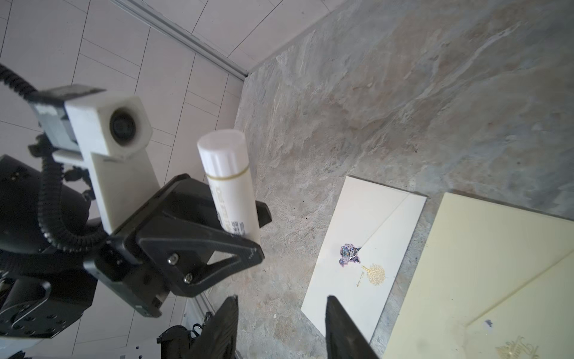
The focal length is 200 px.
Relative to my fingers, the glue stick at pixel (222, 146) is on my left.
Lining my fingers up with the pale envelope at pixel (377, 212) takes a sideways move of 5 in to the right.
To point straight at the glue stick, the robot's hand shifts in its camera picture up.
The along-axis distance from the fingertips to the pale envelope at pixel (377, 212) works out to 6 in.
